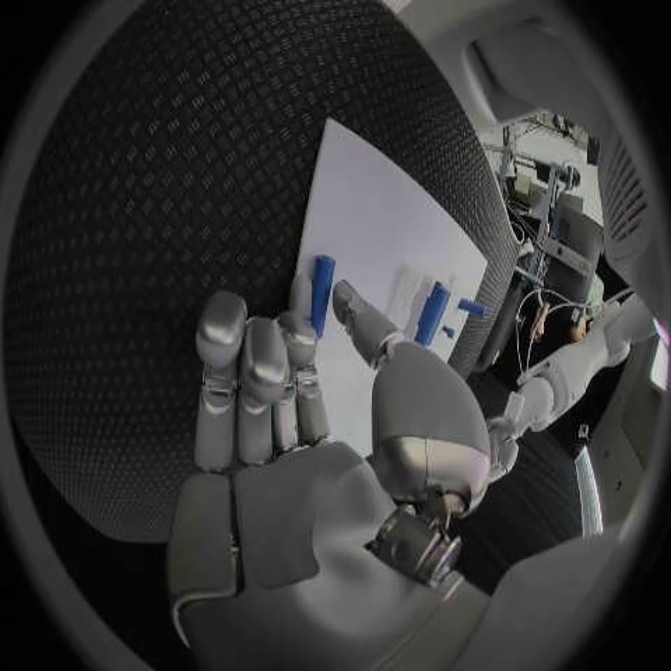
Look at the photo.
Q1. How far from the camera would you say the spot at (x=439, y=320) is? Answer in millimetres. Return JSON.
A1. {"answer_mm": 205}

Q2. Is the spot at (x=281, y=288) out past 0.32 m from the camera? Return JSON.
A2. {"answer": false}

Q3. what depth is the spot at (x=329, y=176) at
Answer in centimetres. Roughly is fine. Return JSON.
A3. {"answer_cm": 11}

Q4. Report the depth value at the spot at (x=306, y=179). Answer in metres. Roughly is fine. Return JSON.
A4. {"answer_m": 0.11}

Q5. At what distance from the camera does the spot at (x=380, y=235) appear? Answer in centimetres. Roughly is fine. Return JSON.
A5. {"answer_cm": 15}

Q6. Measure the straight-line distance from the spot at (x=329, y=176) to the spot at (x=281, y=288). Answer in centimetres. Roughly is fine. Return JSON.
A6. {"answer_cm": 7}

